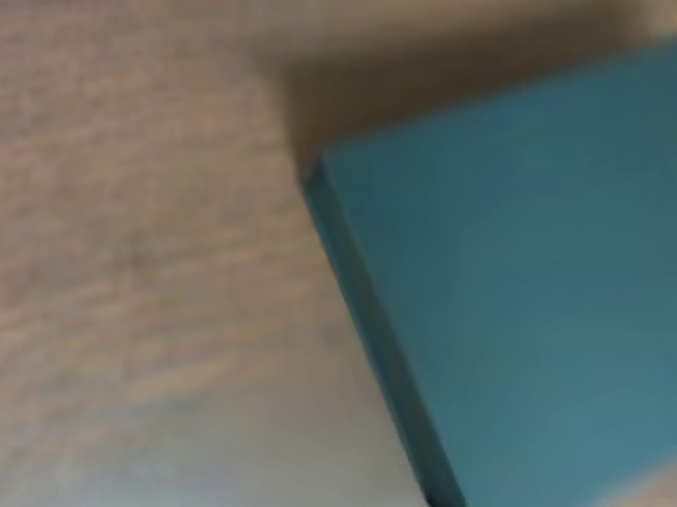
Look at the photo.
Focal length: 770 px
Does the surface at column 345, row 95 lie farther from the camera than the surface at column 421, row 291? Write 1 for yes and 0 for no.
1
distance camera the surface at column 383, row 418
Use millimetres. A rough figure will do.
approx. 397 millimetres
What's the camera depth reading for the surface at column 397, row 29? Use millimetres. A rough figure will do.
approx. 419 millimetres
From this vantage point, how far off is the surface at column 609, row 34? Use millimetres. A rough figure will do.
approx. 436 millimetres
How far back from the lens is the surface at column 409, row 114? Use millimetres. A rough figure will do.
approx. 415 millimetres
